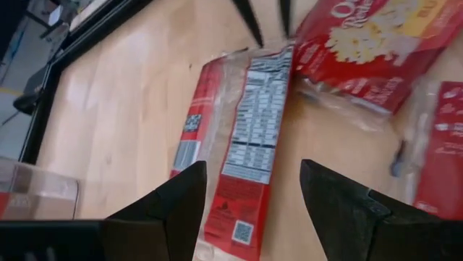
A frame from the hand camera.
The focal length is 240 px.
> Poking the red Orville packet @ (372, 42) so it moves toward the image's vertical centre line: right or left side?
right
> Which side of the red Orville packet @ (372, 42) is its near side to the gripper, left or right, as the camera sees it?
left
